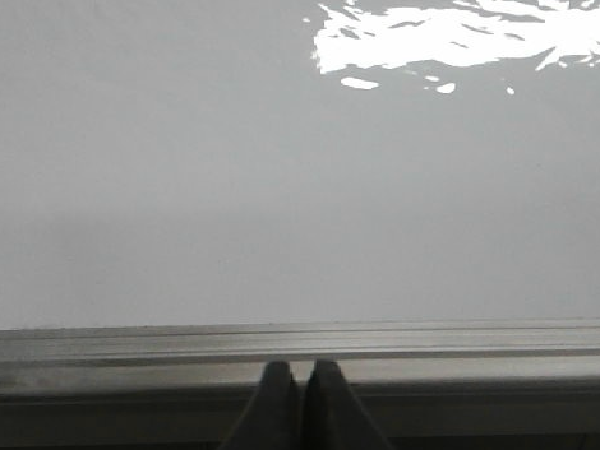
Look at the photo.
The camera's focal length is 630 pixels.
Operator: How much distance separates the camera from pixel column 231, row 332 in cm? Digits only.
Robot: 17.9
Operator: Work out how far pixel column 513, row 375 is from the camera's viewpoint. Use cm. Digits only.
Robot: 17.6
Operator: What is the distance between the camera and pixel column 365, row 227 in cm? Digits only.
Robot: 18.8
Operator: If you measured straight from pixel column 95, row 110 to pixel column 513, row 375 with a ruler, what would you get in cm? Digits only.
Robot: 14.5
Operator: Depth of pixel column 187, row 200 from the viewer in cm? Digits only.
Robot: 18.8
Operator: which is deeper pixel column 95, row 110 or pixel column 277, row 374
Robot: pixel column 95, row 110
